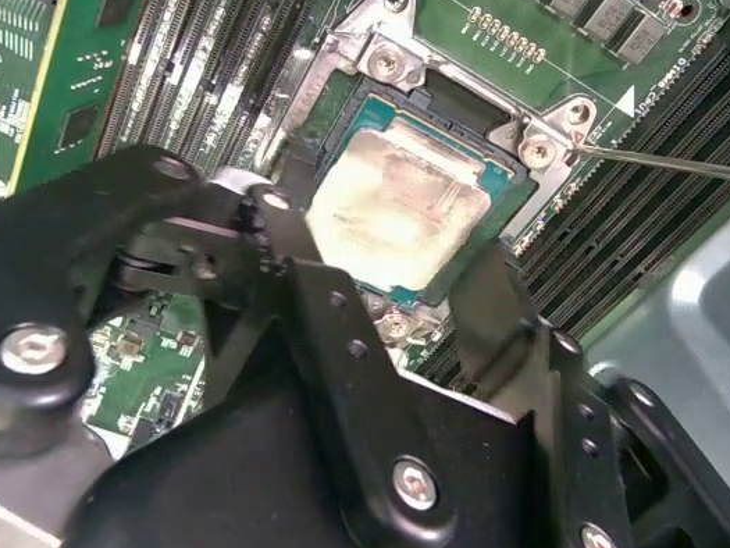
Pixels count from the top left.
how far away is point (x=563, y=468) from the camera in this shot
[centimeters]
About 7.8 centimeters
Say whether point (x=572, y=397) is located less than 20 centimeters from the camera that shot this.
Yes
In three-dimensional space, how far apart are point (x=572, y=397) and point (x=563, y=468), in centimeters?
About 2.1 centimeters
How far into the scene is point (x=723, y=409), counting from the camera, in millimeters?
About 148 millimeters
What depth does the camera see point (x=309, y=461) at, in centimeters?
About 6.7 centimeters
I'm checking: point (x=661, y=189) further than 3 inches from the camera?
Yes
